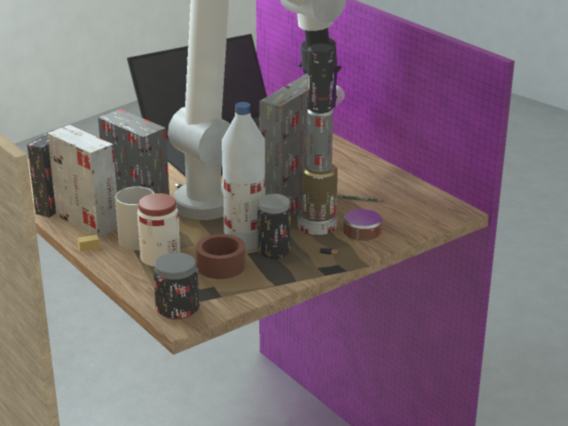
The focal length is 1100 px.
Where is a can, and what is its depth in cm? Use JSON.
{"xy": [319, 193], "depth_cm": 232.0}
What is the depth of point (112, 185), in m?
2.337
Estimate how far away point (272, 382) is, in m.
3.361
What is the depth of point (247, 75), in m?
2.896
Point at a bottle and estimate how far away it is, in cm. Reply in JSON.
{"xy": [243, 176], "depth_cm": 223.3}
